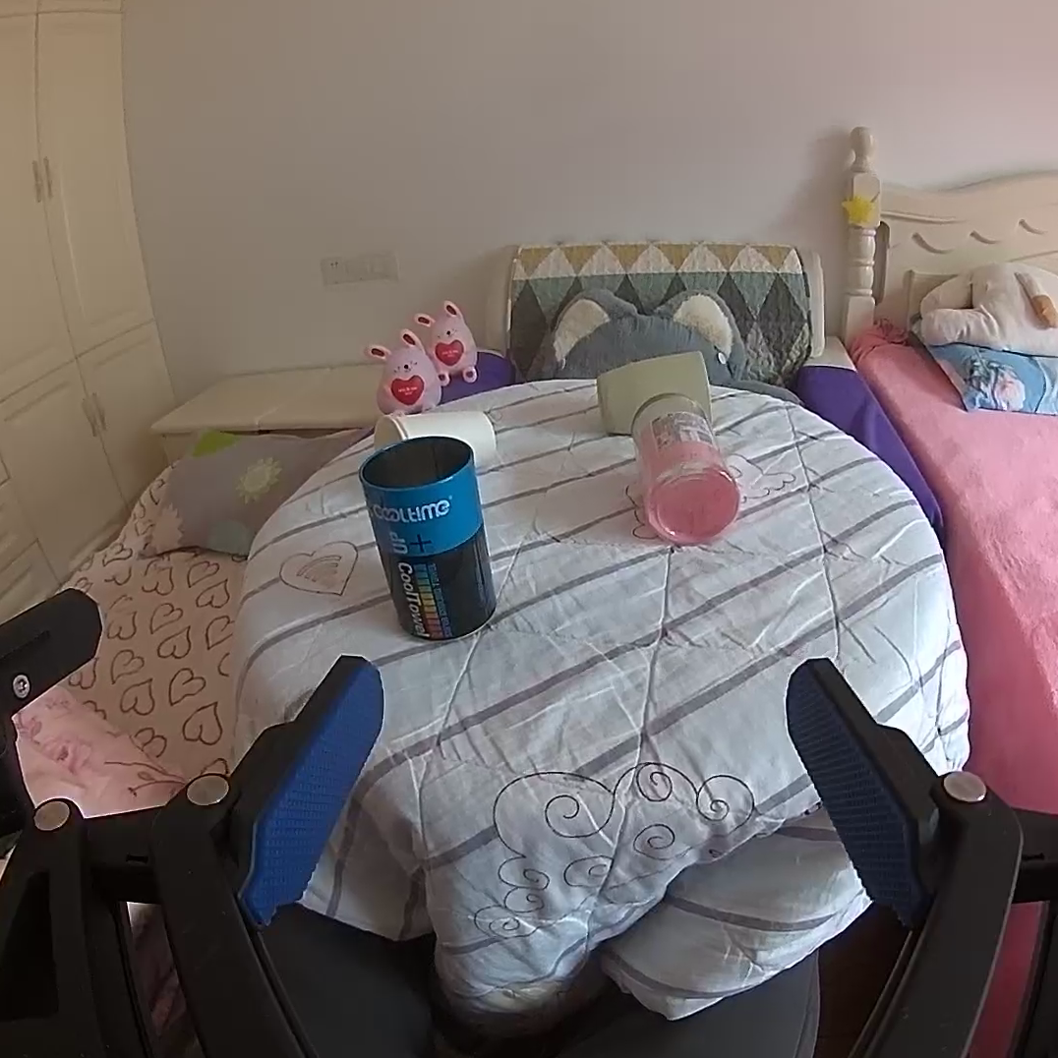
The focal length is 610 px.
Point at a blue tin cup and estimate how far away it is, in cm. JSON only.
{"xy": [422, 488], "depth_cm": 30.5}
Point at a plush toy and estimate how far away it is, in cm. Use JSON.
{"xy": [995, 306], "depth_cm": 101.8}
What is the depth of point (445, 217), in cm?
143.6
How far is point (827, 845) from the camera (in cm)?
27.8
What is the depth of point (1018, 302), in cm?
99.1
